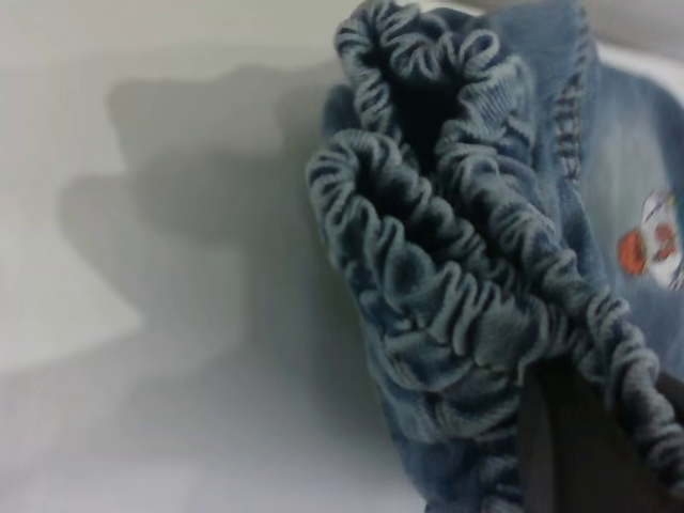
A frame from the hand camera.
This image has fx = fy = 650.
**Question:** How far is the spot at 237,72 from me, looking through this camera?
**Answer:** About 21.9 cm.

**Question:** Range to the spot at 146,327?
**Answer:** About 18.8 cm.

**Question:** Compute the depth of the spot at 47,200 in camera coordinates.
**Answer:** About 17.2 cm.

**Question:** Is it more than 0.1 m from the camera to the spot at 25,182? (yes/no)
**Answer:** Yes.

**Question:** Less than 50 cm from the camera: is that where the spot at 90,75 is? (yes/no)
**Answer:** Yes.

